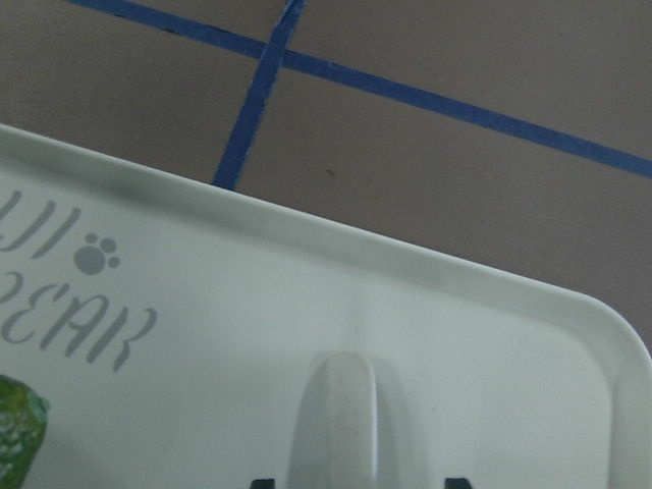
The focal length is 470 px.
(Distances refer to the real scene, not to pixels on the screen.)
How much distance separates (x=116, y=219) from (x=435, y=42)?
0.558 ft

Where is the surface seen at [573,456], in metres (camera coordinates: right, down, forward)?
(0.092, 0.078, 0.176)

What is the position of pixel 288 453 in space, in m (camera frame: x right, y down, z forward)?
(-0.013, 0.072, 0.165)

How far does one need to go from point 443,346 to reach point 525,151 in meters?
0.102

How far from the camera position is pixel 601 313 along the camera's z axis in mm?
181

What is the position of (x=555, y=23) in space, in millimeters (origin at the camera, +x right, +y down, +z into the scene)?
(120, -117, 248)

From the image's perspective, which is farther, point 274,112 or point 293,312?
point 274,112

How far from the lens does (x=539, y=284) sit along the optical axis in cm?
18.1

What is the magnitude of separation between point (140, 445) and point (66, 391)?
0.104ft

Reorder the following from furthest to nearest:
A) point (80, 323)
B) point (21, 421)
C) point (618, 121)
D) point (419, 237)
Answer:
1. point (618, 121)
2. point (419, 237)
3. point (80, 323)
4. point (21, 421)

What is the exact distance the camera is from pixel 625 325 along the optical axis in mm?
179

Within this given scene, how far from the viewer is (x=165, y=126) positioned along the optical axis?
0.201 metres

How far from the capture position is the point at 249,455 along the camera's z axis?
163 millimetres

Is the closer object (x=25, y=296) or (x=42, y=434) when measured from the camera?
(x=42, y=434)

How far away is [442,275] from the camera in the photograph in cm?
18.6

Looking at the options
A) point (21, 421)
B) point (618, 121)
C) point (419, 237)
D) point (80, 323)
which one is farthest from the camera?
point (618, 121)

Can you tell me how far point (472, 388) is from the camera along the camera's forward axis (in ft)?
0.589

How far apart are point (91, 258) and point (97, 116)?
63 millimetres

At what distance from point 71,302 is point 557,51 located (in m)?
0.252

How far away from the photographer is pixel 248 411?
168 millimetres

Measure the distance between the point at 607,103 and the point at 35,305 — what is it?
269mm

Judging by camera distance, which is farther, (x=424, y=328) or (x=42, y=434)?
(x=424, y=328)

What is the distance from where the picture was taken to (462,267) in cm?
18.3
